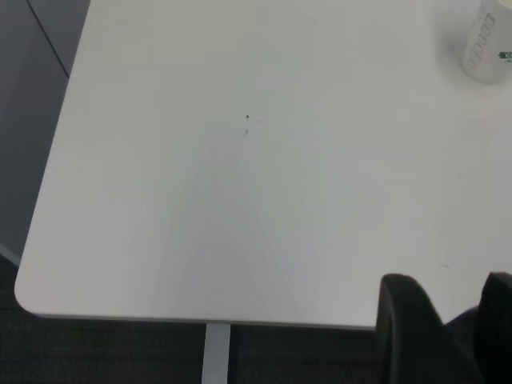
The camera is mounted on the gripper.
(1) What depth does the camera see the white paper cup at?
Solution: Depth: 55.9 cm.
